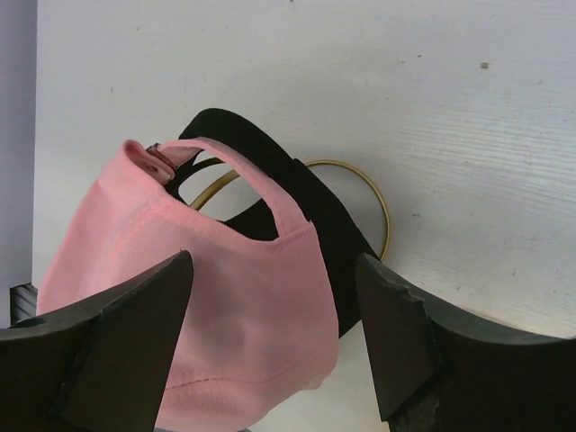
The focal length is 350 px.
For the fingers to line up with the pink fabric @ 258,339, the hand should shift 0.8 cm left.
